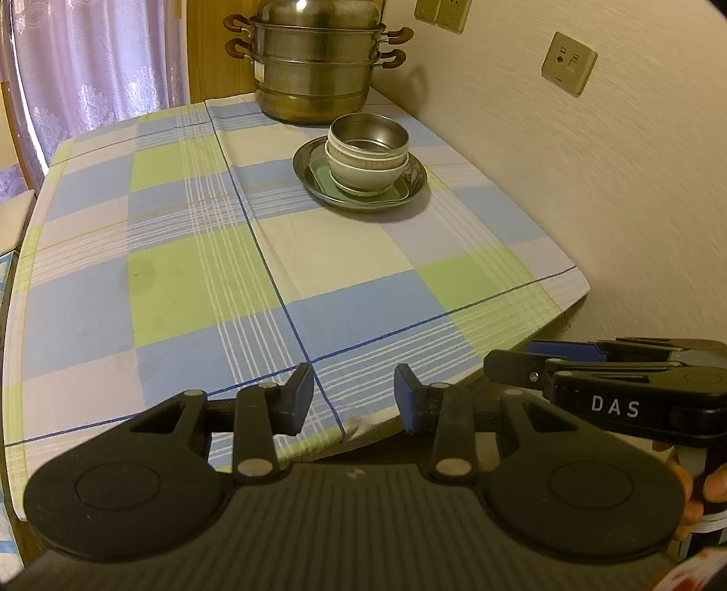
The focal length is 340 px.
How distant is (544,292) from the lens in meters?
0.45

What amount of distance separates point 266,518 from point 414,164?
0.57m

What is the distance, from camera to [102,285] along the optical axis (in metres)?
0.35

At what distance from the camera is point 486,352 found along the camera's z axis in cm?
37.7

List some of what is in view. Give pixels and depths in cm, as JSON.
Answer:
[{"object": "round steel plate", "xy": [416, 182], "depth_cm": 52.5}]

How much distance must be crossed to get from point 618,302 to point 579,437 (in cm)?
54.9

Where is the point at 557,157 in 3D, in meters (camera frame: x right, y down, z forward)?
(0.348, -0.225, 0.479)

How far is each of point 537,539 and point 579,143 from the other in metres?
0.59

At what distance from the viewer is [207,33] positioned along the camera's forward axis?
56.3cm

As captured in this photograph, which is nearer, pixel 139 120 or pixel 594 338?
pixel 594 338

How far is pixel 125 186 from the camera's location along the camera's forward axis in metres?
0.47

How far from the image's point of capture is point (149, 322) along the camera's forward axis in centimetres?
33.5

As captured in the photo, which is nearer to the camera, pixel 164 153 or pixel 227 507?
pixel 227 507

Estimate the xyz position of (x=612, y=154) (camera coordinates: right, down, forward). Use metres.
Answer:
(0.396, -0.205, 0.383)

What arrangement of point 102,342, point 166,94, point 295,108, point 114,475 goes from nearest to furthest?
point 114,475 → point 102,342 → point 295,108 → point 166,94

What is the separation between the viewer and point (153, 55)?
106.3 cm

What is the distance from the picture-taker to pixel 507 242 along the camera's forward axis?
20.11 inches

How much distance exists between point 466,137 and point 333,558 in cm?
75.4
